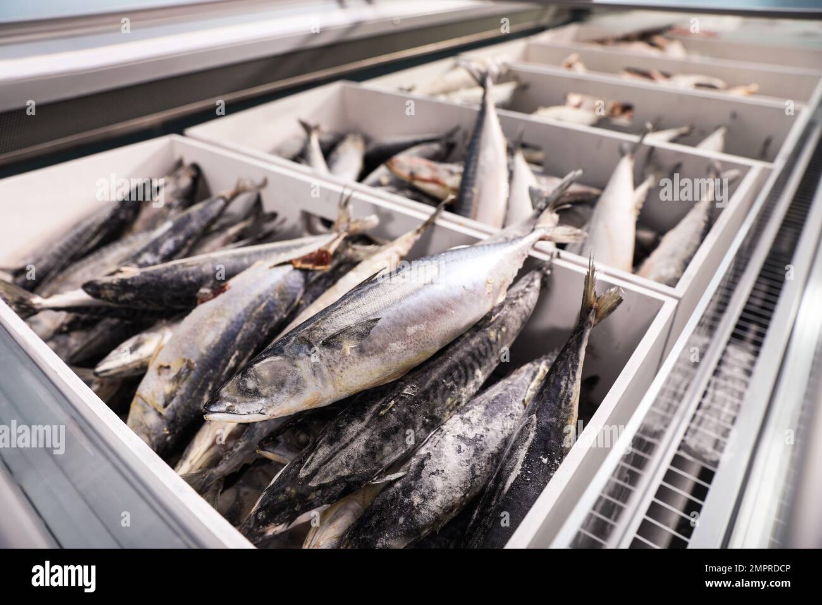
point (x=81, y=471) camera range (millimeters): 358
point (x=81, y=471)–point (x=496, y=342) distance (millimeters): 318
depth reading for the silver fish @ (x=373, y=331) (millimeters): 454
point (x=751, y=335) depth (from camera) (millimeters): 662
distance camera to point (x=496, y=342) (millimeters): 521
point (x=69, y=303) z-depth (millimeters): 594
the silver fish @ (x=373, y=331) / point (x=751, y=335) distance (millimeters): 447
